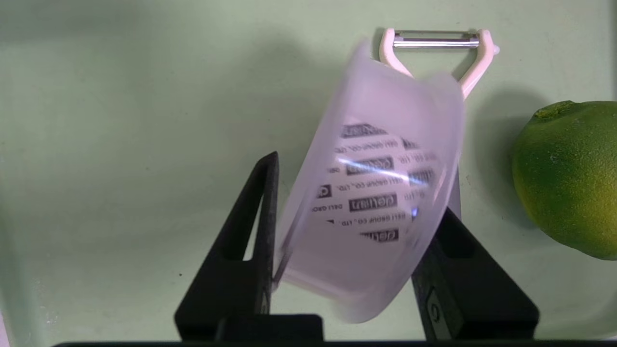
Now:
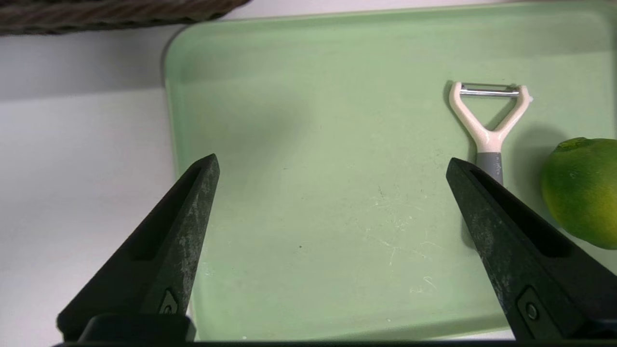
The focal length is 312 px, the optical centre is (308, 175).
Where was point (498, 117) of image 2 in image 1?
[451, 77]
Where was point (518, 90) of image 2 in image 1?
[479, 38]
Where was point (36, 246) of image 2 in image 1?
out of view
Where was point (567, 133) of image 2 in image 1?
[547, 96]
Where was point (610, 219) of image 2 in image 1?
[609, 221]
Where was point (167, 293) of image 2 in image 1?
on the gripper
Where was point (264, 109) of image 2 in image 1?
[108, 83]
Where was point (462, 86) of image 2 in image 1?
[397, 36]
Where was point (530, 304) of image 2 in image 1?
on the gripper
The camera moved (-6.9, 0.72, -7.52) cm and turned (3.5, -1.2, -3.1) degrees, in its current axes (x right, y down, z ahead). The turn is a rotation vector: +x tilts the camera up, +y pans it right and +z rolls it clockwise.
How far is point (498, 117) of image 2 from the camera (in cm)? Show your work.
Match in image 1: (451, 77)
Lens distortion: small
Corrected for the turn = (451, 77) rotated by (-3.5, 1.2, 3.1) degrees = (461, 105)
Disparity in x = 461 - 498 = -37 px
Pixels from centre = 461 - 308 = 153 px
Depth = (focal length * move right - pixels from centre * move ahead) / disparity = (312 * (-6.9) - 153 * (-7.52)) / (-37) = (-2152.8 - (-1150.56)) / (-37) = -1002.24 / (-37) = 27.1 cm
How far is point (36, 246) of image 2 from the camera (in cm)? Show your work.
Match in image 1: out of view, so can't triangulate
Depth by eye ≈ 24.2 cm
